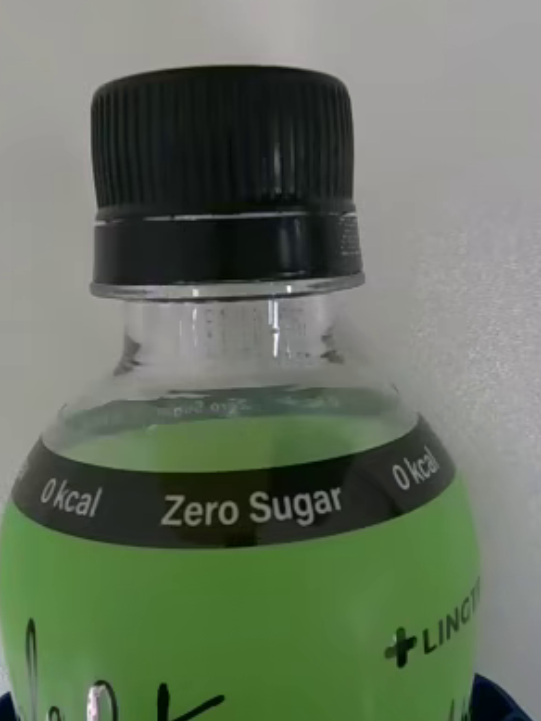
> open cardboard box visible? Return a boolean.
false
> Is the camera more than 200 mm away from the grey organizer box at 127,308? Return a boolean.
There isn't a grey organizer box in this view.
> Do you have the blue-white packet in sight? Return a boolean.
false
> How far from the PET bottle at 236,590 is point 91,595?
17 mm
